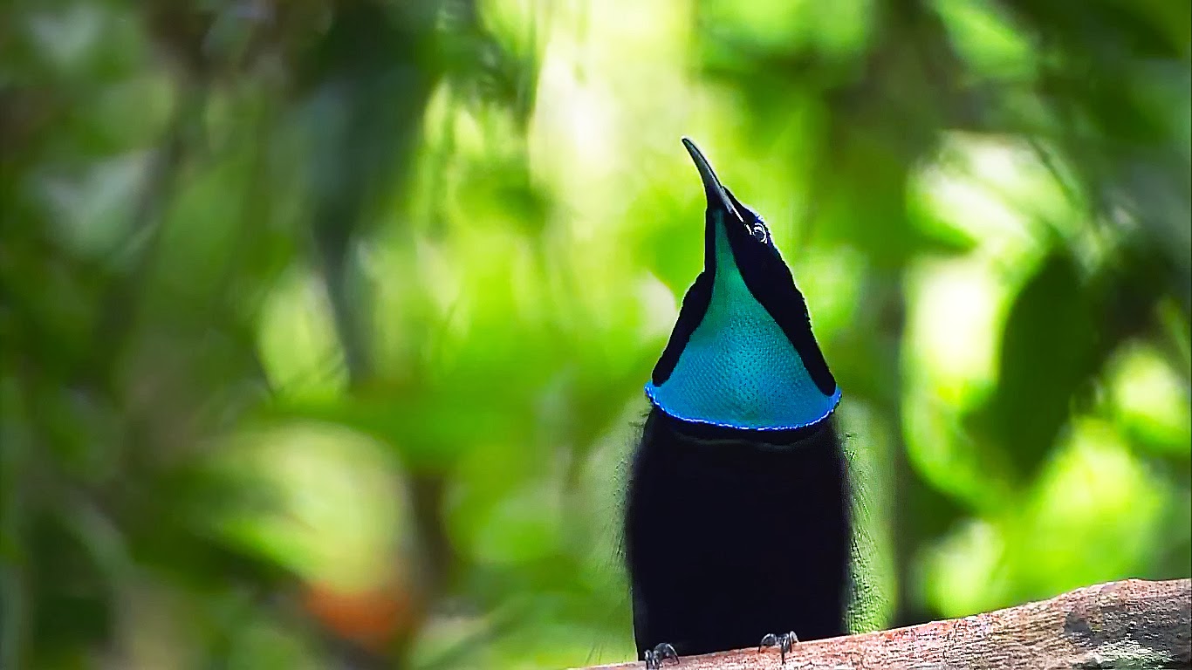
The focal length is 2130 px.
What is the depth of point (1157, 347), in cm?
143.7
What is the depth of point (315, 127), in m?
1.489
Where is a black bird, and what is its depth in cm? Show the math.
Location: (739, 461)
Edges: (700, 153), (736, 646)
Span in the image = √((736 - 700)² + (646 - 153)²) = 494 px
Actual span ≈ 24.0 cm
Depth = focal length × actual span / span in the image = 2130 × 24.0 / 494 = 103.5 cm
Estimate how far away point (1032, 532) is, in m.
1.483
